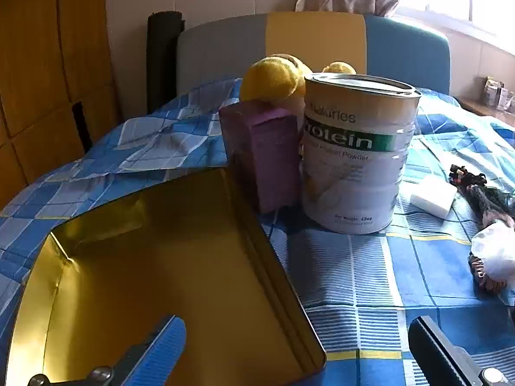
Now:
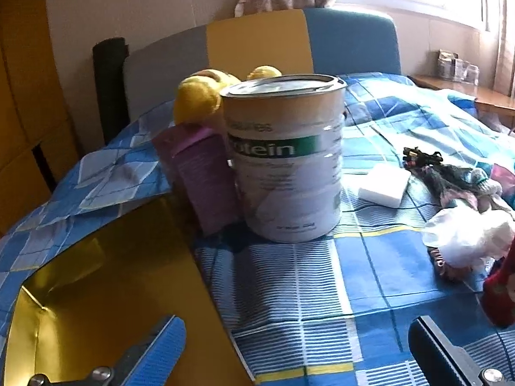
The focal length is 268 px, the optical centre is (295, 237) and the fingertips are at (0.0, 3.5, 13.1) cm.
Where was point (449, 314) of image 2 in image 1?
[484, 321]
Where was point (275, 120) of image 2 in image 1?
[359, 112]
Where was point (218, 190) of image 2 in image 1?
[284, 170]
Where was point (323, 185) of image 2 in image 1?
[387, 184]
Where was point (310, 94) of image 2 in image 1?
[395, 96]
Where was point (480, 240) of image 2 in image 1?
out of view
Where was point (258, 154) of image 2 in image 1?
[336, 142]
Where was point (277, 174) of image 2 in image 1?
[350, 164]
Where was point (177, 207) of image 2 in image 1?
[234, 180]
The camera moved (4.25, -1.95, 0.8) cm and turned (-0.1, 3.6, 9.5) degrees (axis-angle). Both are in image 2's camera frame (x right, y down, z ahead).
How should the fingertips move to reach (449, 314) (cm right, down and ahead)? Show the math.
Same point in image 1: (484, 321)
Lens distortion: significant, but it mostly cancels in the depth
Corrected for the turn = (484, 321) rotated by (0.1, -3.6, -9.5) degrees = (470, 287)
Disparity in y = 287 - 314 = -27 px
Pixels from centre = 287 - 237 = 50 px
Depth = (focal length * move down - pixels from centre * move ahead) / disparity = (268 * (-1.95) - 50 * 0.8) / (-27) = (-522.6 - 40) / (-27) = -562.6 / (-27) = 20.8 cm
Right of the camera: about 14.0 cm
Down from the camera: about 7.1 cm
From the fingertips = (right, down, depth) - fingertips = (14.0, 7.1, 20.8) - (0.0, 3.5, 13.1) = (14.0, 3.6, 7.7) cm
Is that point where the fingertips would close? no
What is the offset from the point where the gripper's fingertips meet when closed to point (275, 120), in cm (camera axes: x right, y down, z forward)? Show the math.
Same point in image 1: (359, 112)
Lens distortion: too large to triangulate
Depth by eye: about 21.0 cm
Right of the camera: about -1.8 cm
Down from the camera: about -9.9 cm
From the fingertips = (right, down, depth) - fingertips = (-1.8, -9.9, 21.0) - (0.0, 3.5, 13.1) = (-1.8, -13.4, 7.9) cm
Is that point where the fingertips would close? no
